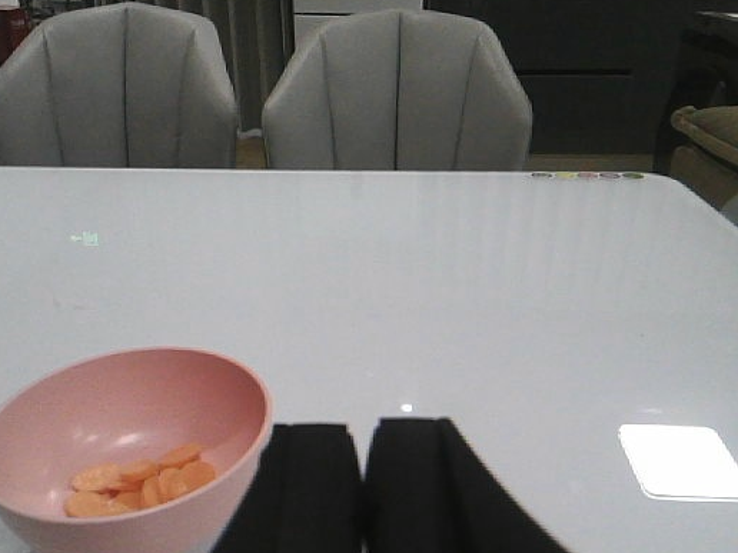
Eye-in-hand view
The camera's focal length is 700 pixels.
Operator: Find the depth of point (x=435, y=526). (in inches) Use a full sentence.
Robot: The distance from the camera to point (x=435, y=526) is 3.5 inches.
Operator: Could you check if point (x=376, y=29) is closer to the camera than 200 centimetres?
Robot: yep
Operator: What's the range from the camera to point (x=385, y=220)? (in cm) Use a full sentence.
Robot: The estimated depth of point (x=385, y=220) from the camera is 74.9 centimetres.
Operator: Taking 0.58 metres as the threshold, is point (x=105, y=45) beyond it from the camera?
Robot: yep
